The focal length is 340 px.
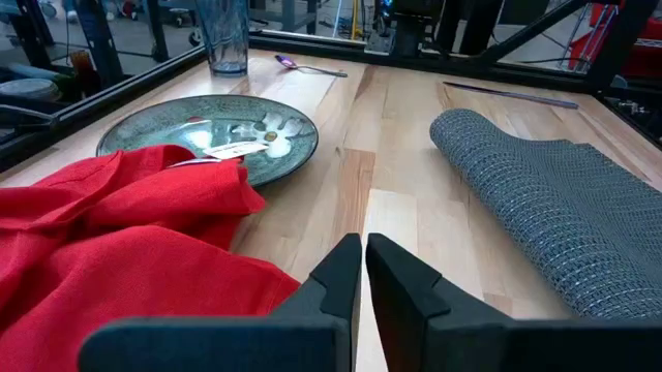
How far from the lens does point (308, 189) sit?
12.19 inches

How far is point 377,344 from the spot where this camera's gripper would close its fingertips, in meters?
0.119

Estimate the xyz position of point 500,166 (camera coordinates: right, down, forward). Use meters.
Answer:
(0.156, -0.021, 0.313)

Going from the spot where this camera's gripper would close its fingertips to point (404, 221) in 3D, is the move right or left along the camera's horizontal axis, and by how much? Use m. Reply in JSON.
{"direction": "right", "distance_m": 0.050}

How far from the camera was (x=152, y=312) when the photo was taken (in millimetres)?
176

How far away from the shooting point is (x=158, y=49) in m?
2.109

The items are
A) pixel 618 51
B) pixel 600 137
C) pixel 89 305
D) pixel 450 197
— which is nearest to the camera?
pixel 89 305

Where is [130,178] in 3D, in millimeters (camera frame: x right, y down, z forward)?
(-150, -8, 246)

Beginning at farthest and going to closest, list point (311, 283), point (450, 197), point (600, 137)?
point (600, 137)
point (450, 197)
point (311, 283)

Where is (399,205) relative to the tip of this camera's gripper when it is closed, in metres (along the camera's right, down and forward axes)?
(0.049, -0.005, 0.192)

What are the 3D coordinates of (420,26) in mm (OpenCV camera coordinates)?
(169, -318, 649)

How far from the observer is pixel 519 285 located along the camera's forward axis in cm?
24.0

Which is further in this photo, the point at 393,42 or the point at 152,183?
the point at 393,42

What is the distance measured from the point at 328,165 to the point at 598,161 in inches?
12.24

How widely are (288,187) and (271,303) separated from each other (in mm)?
132

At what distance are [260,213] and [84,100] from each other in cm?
32.2

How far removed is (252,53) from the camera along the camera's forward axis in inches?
27.51

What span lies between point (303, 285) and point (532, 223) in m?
0.251

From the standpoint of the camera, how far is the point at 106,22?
55.85 inches

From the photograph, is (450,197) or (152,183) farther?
(450,197)

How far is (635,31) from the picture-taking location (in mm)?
635

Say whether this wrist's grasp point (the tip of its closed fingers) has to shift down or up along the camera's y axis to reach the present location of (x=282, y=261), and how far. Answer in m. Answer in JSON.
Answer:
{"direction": "down", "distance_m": 0.033}

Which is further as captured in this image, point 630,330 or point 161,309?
point 161,309

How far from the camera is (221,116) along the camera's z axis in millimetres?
382

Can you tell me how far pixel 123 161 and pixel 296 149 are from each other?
148 millimetres

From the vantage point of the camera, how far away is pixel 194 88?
0.522 m
